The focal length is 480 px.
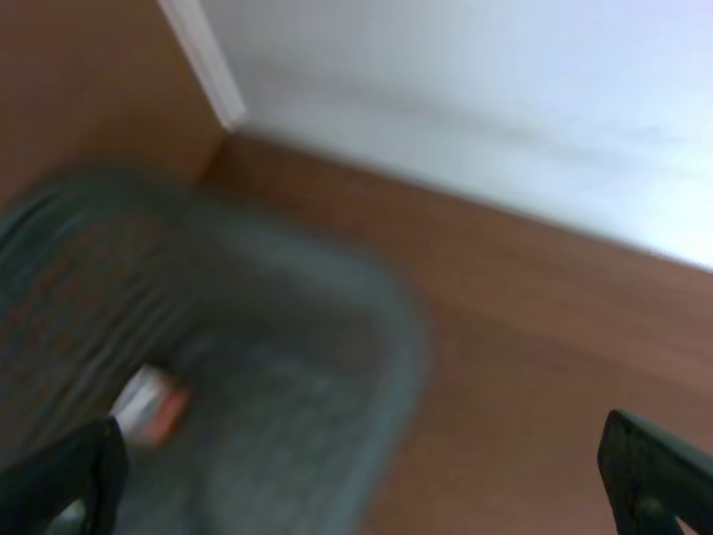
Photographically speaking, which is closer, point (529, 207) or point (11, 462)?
point (11, 462)

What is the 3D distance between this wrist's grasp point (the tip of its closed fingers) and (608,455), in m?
0.047

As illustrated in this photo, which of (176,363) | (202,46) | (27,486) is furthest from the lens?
(202,46)

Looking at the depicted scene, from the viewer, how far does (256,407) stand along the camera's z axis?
0.513 metres

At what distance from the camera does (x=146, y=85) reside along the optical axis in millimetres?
568

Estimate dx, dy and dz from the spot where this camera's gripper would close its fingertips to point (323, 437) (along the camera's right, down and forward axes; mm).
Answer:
(-35, 140, 397)

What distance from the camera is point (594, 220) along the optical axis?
0.574m

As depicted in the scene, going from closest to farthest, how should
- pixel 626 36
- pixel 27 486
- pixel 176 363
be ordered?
1. pixel 27 486
2. pixel 626 36
3. pixel 176 363

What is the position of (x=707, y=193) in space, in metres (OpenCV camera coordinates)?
(0.355, -0.074, 0.475)

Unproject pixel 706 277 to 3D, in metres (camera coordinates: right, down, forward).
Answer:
(0.421, 0.012, 0.565)

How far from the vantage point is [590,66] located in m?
0.413

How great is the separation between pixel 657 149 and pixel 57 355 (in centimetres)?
59.0

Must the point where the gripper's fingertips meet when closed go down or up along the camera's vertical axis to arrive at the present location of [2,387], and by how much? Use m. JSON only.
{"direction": "down", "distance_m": 0.064}

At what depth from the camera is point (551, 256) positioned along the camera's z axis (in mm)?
598

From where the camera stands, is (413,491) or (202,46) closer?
(413,491)

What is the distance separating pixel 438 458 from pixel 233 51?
519 mm

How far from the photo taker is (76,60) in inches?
18.83

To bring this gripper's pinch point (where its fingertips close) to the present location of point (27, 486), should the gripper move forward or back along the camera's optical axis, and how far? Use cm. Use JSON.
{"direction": "back", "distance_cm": 2.3}

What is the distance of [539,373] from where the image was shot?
534mm

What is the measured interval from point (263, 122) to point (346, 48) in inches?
8.17

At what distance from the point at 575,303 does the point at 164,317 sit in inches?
18.39

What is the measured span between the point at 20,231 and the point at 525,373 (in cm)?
50.1

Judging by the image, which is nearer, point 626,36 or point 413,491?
point 626,36

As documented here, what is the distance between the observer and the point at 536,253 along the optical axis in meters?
0.602

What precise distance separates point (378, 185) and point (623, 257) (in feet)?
1.078

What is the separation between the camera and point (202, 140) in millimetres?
682

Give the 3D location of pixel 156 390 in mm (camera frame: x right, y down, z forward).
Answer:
(-212, 130, 515)
